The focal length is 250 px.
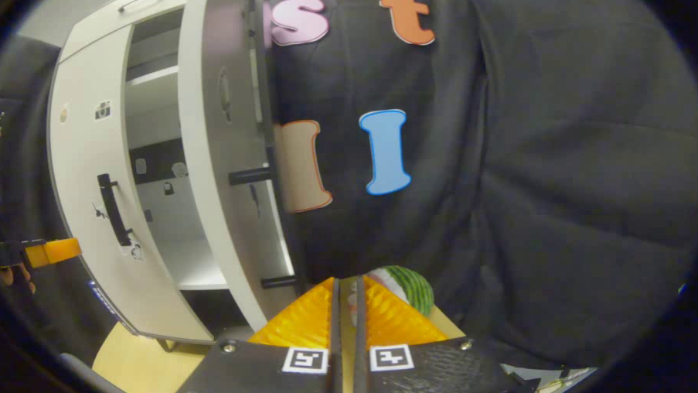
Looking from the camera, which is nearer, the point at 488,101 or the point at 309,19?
the point at 309,19

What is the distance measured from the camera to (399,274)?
38.5cm

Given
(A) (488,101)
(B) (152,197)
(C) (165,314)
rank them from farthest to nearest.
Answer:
(A) (488,101), (B) (152,197), (C) (165,314)

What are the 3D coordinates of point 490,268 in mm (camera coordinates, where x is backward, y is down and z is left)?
(-515, 209, -351)

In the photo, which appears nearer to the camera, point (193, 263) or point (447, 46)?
point (193, 263)

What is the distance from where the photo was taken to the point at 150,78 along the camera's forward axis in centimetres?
14.1

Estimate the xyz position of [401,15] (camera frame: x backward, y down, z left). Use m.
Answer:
(-0.330, -0.377, -0.102)

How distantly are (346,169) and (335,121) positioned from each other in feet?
0.307

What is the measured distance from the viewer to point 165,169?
0.301 m

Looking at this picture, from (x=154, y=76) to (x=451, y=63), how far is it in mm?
469

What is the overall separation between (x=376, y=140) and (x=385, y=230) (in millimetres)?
201

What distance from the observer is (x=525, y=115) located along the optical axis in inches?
12.99

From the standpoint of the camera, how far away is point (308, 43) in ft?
1.068

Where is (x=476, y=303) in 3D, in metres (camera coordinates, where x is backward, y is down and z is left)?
(-0.566, 0.352, -0.359)

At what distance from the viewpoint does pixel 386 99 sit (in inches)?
15.21

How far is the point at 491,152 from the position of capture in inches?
16.91

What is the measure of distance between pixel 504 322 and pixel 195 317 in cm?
68.1

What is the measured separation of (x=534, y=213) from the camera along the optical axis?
35.3 cm

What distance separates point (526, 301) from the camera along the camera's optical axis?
0.381 m

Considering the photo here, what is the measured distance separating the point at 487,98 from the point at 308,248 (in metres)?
0.496

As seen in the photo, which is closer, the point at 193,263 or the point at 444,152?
the point at 193,263

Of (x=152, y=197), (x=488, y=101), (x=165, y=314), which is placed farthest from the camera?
(x=488, y=101)

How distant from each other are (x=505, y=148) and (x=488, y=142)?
1.88 inches
